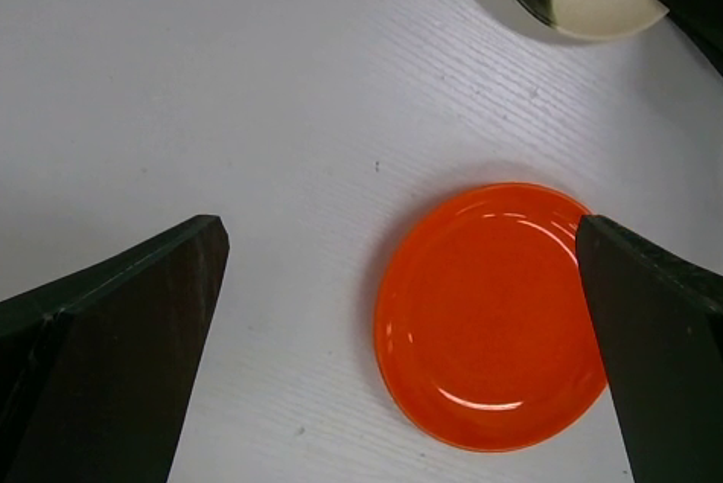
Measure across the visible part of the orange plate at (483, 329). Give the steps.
Real span ~ 14.7 cm
Edges: (472, 190), (499, 449)
Span in the image = sqrt((499 - 472)**2 + (449 - 190)**2) = 260 px
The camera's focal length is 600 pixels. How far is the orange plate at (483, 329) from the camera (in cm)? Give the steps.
Depth = focal length * real span / span in the image = 600 * 14.7 / 260 = 33.9 cm
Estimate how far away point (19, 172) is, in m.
0.276
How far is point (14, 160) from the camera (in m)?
0.275
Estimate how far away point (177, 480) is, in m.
0.300
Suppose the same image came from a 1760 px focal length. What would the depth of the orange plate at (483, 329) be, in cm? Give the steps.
Depth = focal length * real span / span in the image = 1760 * 14.7 / 260 = 99.5 cm
